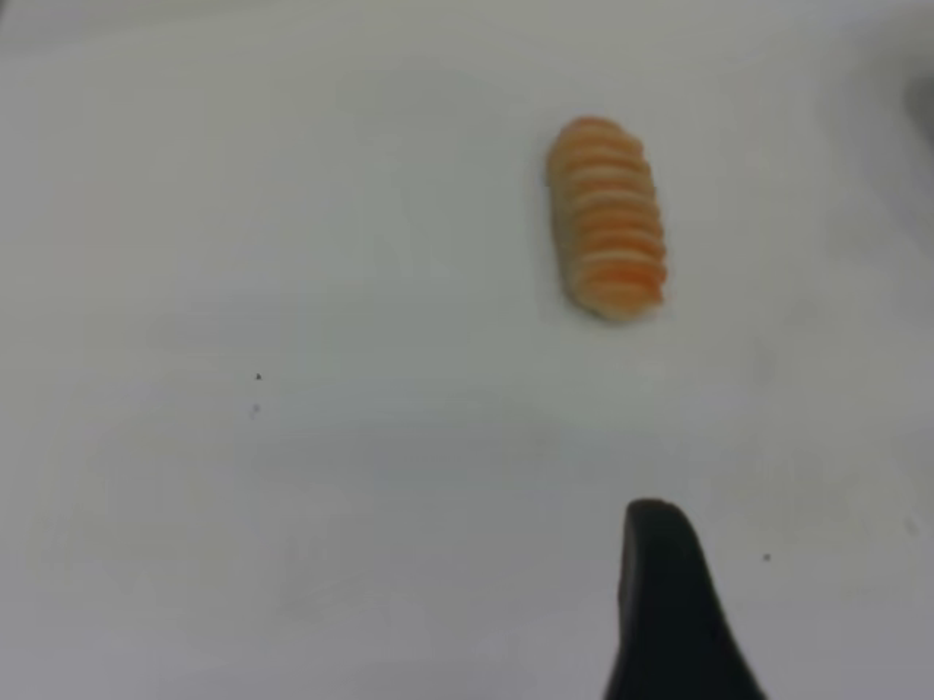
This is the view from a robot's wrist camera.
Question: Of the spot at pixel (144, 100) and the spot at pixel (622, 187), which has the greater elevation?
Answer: The spot at pixel (622, 187)

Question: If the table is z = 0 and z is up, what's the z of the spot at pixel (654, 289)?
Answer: 30 mm

